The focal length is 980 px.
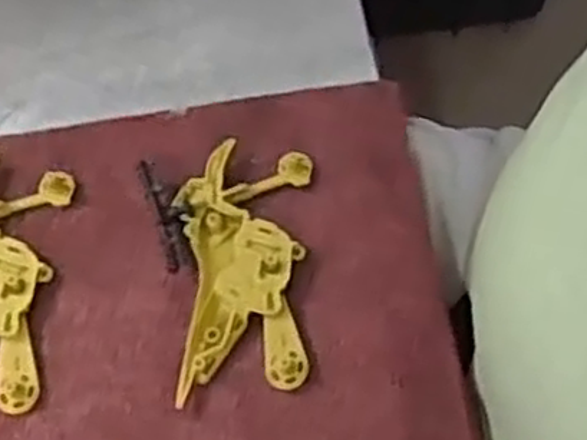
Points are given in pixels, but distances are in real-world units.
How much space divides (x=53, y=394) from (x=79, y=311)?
34 mm

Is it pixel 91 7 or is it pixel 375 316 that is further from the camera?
pixel 91 7

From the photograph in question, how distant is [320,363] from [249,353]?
0.028 m

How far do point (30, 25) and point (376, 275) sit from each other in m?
0.199

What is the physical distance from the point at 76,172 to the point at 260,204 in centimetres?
7.9

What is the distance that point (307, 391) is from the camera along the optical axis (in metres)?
0.380

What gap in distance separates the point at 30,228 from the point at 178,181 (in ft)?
0.205

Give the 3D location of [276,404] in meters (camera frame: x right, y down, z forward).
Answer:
(-0.006, 0.071, 0.379)

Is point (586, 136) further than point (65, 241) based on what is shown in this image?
No

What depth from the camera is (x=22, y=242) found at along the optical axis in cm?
39.7

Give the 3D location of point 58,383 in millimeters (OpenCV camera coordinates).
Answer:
(-90, 63, 385)

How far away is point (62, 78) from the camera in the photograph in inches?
17.42

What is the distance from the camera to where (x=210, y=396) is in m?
0.381

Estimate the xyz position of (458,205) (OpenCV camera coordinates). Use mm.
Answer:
(94, -8, 558)

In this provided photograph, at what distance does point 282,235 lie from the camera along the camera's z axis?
1.300ft

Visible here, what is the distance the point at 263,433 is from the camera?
0.376 metres

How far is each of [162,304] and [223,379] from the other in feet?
0.131

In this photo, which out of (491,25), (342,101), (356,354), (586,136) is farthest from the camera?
(491,25)

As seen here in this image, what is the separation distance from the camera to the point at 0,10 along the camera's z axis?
46.1 cm

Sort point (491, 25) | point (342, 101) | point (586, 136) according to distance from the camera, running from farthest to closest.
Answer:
point (491, 25) > point (342, 101) > point (586, 136)

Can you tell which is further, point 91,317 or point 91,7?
point 91,7

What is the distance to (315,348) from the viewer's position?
386mm

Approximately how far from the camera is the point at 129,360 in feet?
1.276
